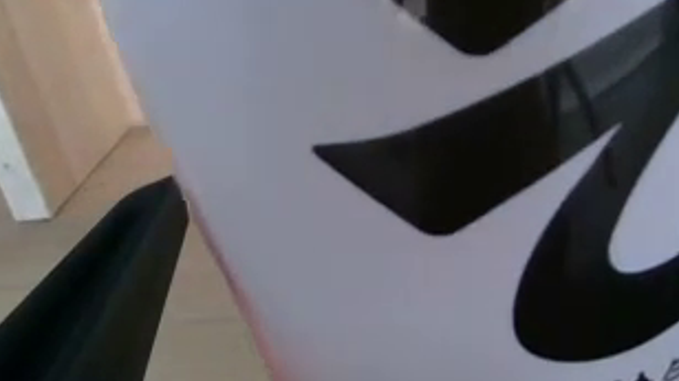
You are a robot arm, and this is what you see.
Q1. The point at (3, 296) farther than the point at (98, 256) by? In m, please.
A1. About 0.187 meters

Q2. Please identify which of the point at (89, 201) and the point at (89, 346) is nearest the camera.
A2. The point at (89, 346)

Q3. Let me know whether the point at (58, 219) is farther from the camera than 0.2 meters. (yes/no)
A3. Yes

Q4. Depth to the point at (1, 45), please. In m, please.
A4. About 0.321 meters

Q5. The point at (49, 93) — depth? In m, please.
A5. About 0.349 meters

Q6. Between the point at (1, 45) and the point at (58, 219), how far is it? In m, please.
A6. About 0.077 meters

